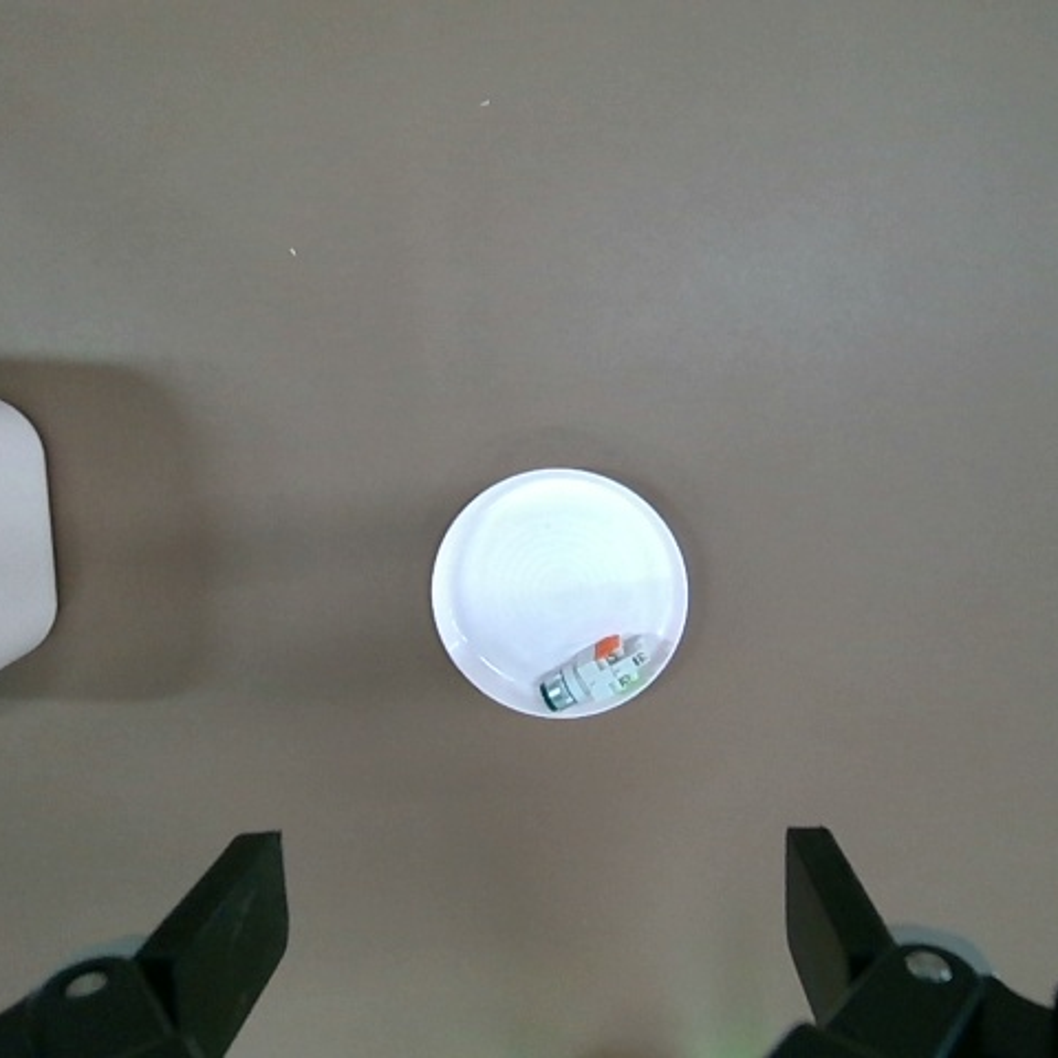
Tell me how wide the pale pink plate is.
Answer: I'd estimate 185 millimetres.
